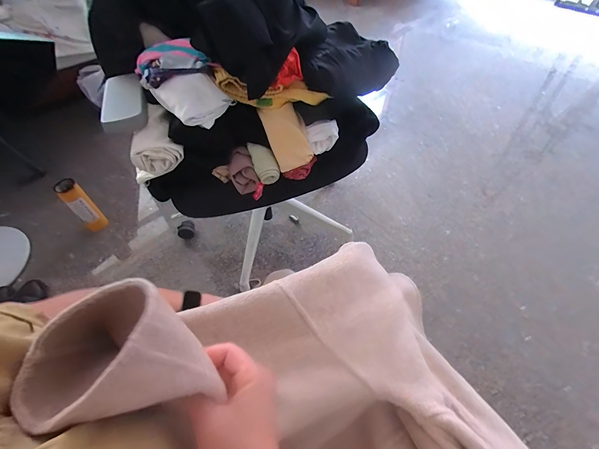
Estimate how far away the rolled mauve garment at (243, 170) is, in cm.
70.2
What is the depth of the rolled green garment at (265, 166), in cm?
69.6
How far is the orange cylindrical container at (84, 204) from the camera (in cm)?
113.2
